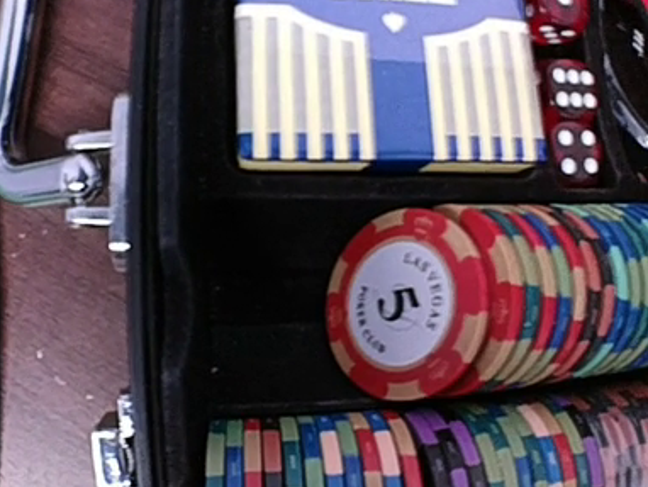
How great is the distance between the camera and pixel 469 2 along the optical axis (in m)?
0.117

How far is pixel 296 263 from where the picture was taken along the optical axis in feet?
0.407

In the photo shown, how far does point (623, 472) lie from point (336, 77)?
4.03 inches

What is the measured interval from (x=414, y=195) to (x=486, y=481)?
5.8cm

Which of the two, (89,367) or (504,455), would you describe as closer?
(504,455)

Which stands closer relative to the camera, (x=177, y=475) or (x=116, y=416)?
(x=177, y=475)

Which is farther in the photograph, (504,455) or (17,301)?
(17,301)

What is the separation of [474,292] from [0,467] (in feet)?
0.397

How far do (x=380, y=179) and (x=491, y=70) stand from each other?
0.034 metres

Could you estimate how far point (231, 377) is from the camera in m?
0.120

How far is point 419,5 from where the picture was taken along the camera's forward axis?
4.51 inches

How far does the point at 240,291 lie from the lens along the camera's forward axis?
123mm

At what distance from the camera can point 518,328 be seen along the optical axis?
102 mm

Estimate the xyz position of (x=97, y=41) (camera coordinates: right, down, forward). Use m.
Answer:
(-0.056, -0.050, 0.129)

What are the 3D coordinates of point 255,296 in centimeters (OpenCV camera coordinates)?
(-1.5, 1.1, 12.4)

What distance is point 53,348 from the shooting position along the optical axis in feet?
0.416

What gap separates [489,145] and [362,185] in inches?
1.10

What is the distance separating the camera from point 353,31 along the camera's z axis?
0.366ft

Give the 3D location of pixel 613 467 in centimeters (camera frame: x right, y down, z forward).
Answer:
(6.1, 4.8, 10.5)

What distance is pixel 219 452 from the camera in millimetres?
99

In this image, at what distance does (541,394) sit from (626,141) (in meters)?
0.070
